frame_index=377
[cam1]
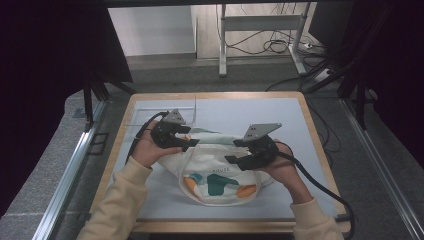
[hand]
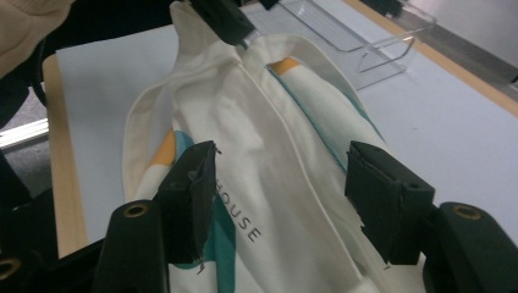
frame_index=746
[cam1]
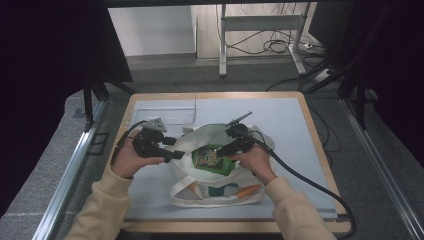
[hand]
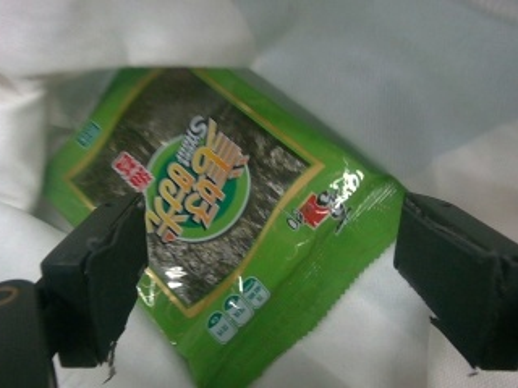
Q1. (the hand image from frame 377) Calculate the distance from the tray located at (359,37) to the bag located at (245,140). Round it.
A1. Roughly 14 inches.

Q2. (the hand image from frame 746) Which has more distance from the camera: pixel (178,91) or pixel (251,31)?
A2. Pixel (178,91).

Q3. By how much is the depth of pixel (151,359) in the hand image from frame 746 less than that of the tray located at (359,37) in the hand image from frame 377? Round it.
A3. 12 inches.

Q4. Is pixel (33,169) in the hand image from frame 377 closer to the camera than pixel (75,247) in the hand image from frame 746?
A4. No.

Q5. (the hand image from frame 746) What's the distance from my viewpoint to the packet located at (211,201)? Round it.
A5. Roughly 6 inches.

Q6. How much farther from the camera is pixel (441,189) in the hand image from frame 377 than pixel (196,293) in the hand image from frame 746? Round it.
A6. 5 inches.

